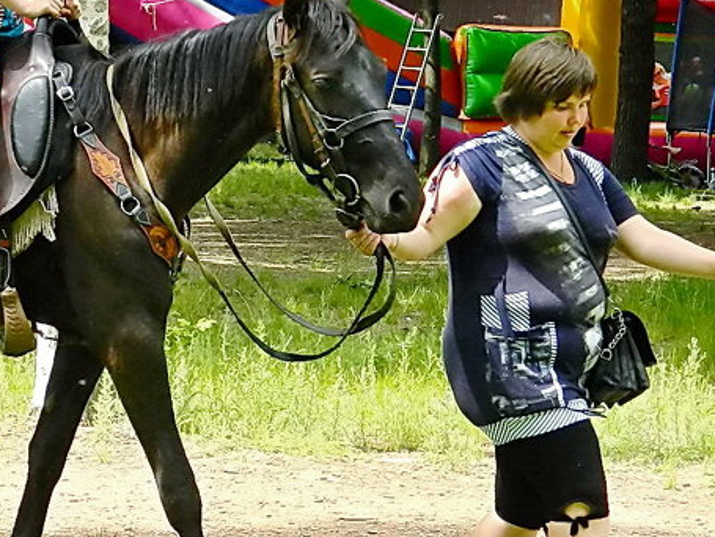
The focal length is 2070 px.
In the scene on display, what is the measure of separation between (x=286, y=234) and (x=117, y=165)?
1374cm

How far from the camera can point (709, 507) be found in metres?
9.03

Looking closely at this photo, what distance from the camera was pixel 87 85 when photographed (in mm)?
6298

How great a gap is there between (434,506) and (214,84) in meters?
3.28

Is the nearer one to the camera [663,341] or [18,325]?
[18,325]

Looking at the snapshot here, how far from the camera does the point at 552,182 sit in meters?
5.63

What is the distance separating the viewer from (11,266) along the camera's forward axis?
6211 millimetres

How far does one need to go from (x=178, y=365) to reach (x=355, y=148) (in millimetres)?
5718

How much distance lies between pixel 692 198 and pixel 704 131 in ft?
15.3

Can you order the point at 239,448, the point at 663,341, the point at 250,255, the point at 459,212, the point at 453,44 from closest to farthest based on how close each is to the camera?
the point at 459,212 → the point at 239,448 → the point at 663,341 → the point at 250,255 → the point at 453,44

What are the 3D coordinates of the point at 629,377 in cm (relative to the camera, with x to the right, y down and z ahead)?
(74, 30, 566)

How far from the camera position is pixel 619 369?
18.6 ft

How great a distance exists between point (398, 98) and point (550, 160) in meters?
20.5

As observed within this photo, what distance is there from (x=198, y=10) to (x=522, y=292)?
17766 millimetres

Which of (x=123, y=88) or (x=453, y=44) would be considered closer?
(x=123, y=88)

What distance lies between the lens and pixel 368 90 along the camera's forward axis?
18.5ft

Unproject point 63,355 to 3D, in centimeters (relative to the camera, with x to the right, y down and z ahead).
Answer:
(-92, 27, 646)

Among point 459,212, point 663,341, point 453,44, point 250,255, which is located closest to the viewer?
point 459,212

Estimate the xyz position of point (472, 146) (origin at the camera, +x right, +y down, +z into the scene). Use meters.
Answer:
(0.32, -0.34, 5.71)

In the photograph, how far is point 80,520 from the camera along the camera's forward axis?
8.24 meters

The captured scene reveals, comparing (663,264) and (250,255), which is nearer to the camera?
(663,264)

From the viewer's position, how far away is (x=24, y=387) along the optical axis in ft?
35.5

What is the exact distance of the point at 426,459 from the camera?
32.3ft
